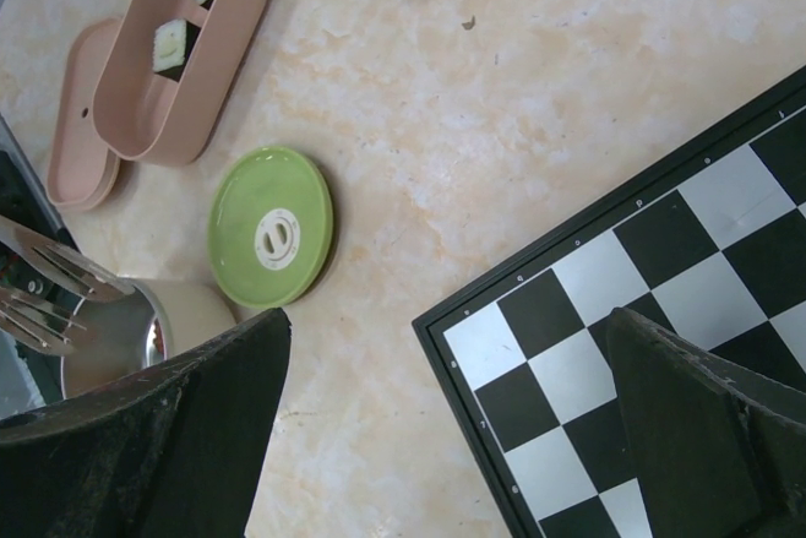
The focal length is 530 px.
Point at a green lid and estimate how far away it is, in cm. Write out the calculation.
Position in the image: (268, 238)
Edge pixels: (257, 306), (283, 147)
Apparent span = sqrt((283 - 257)^2 + (306 - 147)^2) = 161 px
True span ≈ 11.3 cm
Distance from the camera = focal length * true span / apparent span = 530 * 11.3 / 161 = 37.2 cm
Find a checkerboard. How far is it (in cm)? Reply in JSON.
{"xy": [788, 243], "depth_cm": 22.8}
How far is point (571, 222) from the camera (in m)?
0.270
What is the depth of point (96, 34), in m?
0.509
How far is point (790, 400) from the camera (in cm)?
8.4
